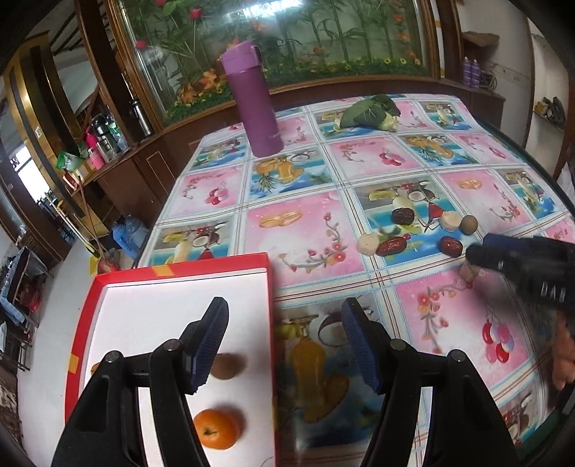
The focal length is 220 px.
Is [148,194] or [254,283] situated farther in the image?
[148,194]

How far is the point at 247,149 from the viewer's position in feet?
1.47

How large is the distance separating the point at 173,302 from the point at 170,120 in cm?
137.2

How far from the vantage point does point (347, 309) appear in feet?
0.34

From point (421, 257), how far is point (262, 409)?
0.663 ft

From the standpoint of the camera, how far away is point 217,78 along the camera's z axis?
0.96m

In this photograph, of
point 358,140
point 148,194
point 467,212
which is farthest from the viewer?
point 148,194

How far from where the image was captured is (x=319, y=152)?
37.0cm

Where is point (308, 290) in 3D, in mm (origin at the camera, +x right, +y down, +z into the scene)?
(21, 44, 204)

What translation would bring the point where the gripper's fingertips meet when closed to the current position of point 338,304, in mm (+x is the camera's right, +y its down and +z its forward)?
(47, 19, 57)

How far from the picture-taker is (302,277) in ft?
0.71

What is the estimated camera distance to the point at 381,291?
7.27 inches

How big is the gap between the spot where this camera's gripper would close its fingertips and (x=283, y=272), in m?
0.09

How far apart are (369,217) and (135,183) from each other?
1.50 m

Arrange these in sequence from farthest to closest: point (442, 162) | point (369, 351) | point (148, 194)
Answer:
point (148, 194) > point (442, 162) > point (369, 351)

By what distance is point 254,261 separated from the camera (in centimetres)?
21.1

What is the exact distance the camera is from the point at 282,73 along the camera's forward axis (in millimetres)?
1003

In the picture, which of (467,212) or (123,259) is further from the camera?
(123,259)

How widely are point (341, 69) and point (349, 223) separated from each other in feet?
4.04

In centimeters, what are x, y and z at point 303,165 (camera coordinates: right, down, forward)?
(3.1, -12.9, 35.2)

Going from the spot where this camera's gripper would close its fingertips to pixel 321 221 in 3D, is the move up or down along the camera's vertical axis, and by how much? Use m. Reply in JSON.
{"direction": "up", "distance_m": 0.060}

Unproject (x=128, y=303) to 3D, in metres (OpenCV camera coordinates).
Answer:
(-0.199, 0.076, 0.222)

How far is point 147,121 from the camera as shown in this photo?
1109mm

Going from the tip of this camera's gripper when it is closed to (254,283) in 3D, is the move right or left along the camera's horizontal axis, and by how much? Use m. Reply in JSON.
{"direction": "left", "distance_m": 0.030}

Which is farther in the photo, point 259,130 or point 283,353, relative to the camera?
point 259,130

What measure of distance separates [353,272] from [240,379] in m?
0.14

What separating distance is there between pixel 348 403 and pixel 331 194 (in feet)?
0.79
